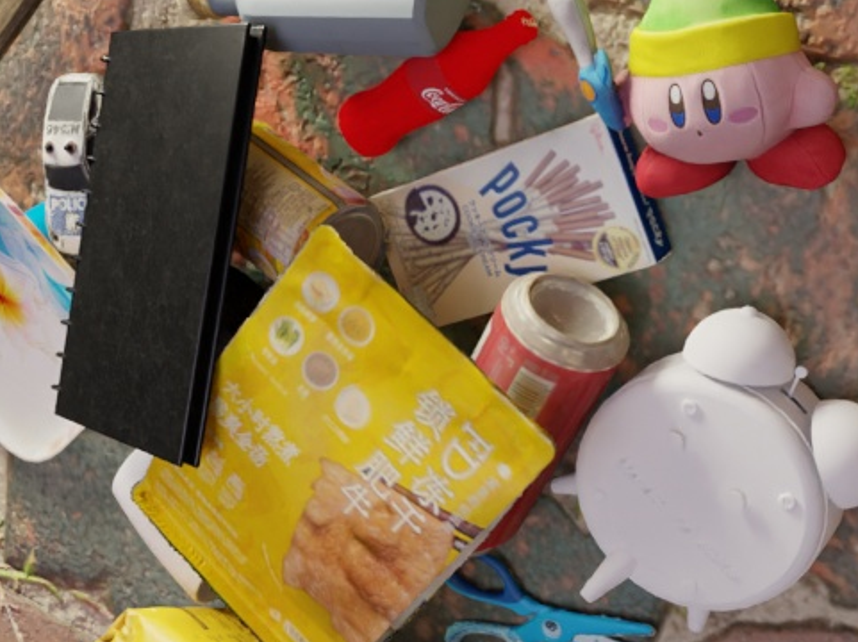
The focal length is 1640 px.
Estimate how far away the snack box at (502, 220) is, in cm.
86.3
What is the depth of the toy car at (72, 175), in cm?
100.6
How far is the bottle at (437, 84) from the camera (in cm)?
85.7
